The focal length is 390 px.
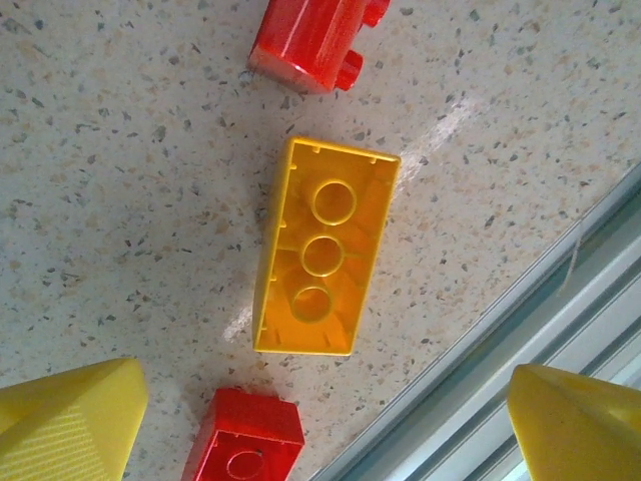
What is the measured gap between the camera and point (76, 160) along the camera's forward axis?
0.110m

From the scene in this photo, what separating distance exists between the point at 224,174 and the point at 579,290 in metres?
0.159

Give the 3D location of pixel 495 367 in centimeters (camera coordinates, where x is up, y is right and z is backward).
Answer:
(-5.8, 7.9, -17.5)

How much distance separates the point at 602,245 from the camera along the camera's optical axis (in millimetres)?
167

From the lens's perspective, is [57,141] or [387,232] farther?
[387,232]

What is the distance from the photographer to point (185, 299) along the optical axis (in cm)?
13.1

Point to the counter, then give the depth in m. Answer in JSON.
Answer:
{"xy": [120, 200], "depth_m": 0.117}

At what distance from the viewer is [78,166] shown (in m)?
0.111

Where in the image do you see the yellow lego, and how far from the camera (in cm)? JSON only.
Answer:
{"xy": [324, 262], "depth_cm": 11.5}

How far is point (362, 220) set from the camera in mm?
113

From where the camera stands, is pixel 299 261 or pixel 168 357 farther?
pixel 168 357

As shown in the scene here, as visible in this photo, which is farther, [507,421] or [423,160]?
[507,421]

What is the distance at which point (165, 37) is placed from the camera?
0.105 m

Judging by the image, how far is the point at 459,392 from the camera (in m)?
0.176

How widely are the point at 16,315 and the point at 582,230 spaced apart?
21.0 centimetres

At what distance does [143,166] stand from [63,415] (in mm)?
71

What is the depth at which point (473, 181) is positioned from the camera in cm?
14.0

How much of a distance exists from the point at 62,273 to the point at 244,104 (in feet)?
0.251

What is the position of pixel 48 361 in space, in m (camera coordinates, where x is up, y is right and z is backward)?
(-0.040, -0.090, -0.128)
